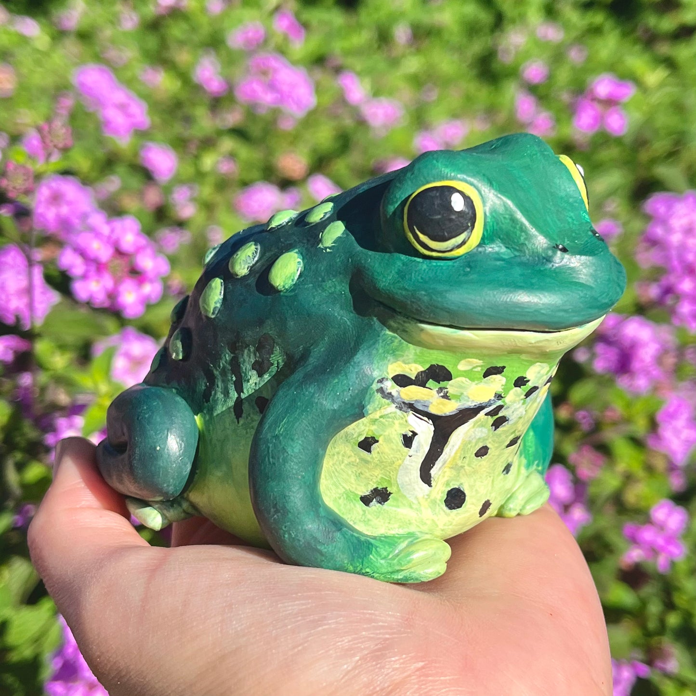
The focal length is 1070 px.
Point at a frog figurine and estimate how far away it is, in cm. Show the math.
Pixel: (373, 363)
Endpoints: (143, 522), (586, 217)
Size in pixels = sqrt((586 - 143)**2 + (522 - 217)**2) = 538 px
Physical size ~ 10.3 cm
Depth = focal length * physical size / size in pixels = 1070 * 10.3 / 538 = 20.5 cm
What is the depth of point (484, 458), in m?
0.22
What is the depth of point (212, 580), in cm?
21.0
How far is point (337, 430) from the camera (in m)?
0.20
